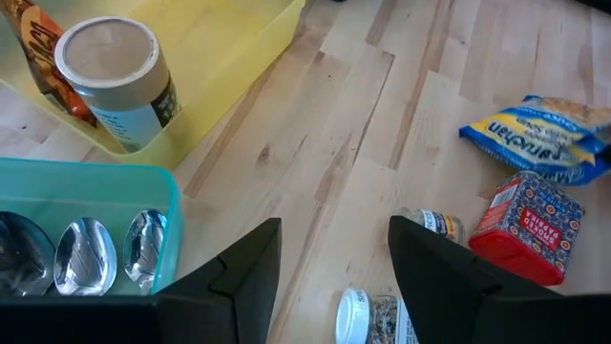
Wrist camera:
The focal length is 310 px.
### Which of the small jar located at (372, 320) or the round can located at (109, 55) would a wiper moving upward from the image's bottom border reach sooner?
Options: the small jar | the round can
the small jar

### Held up as a printed transparency and seen from its reverse side, which side of the round can located at (109, 55) would the small jar located at (372, 320) be on, left or right?
Options: right | left
left

### To pass between the small jar located at (372, 320) and the round can located at (109, 55) without going around either, which side of the small jar located at (372, 320) should the fingers skim past, right or left?
Options: left | right
left

